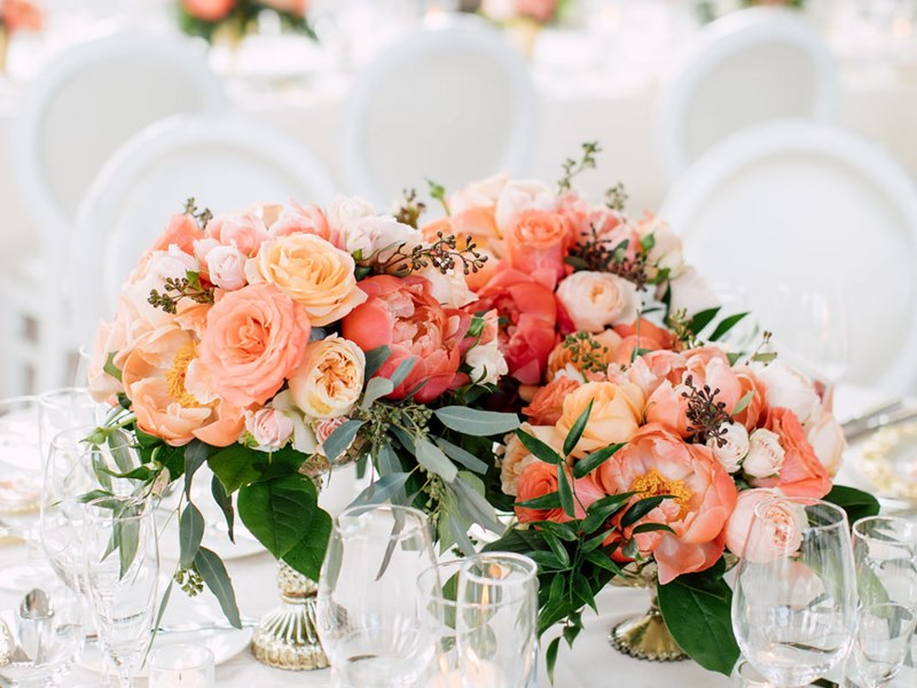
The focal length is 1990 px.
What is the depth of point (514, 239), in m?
2.049
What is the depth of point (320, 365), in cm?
173.9
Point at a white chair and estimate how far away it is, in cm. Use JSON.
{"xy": [164, 194], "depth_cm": 301.6}
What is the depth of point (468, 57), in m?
4.125
